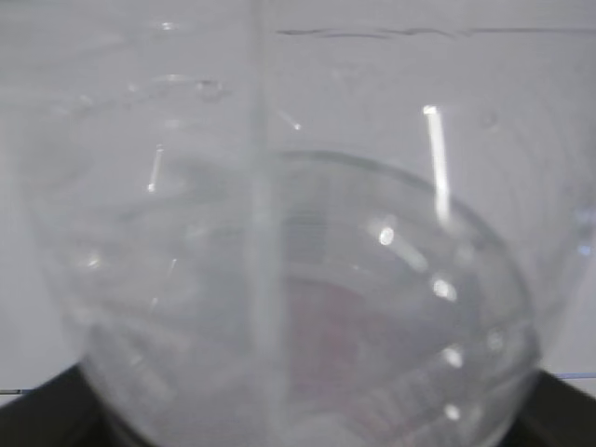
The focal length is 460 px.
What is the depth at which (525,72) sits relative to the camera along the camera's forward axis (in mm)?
408

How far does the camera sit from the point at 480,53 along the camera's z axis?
411 millimetres

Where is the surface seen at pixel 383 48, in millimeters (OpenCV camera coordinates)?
(74, -141, 411)

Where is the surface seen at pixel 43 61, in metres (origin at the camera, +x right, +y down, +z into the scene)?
(-0.228, -0.128, 0.409)

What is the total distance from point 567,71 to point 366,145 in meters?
0.192

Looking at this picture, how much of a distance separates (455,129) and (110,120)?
297 millimetres

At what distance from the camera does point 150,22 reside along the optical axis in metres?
0.417

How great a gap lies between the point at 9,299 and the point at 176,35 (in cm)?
25.7

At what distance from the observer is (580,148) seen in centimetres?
39.2

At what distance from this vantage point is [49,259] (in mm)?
360

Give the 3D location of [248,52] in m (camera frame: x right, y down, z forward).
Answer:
(-0.046, -0.137, 0.409)

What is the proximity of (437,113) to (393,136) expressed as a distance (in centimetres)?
4.5

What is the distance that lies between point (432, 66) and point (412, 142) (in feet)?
0.248

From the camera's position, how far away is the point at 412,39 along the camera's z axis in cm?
41.3

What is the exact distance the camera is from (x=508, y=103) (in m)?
0.402

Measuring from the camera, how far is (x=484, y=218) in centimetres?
37.5

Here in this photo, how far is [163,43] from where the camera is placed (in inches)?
16.23

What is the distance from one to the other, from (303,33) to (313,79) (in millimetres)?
47
